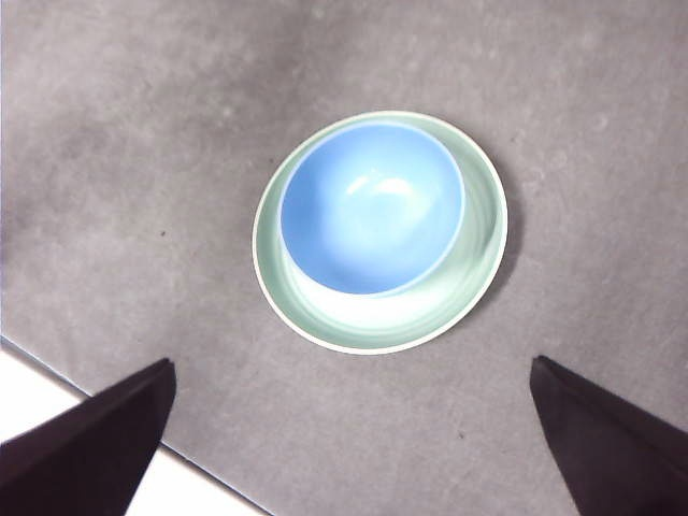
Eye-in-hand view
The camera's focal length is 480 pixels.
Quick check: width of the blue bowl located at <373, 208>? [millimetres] 134 mm.
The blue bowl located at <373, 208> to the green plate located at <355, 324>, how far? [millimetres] 99 mm.
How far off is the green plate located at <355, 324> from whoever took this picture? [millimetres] 377 mm.
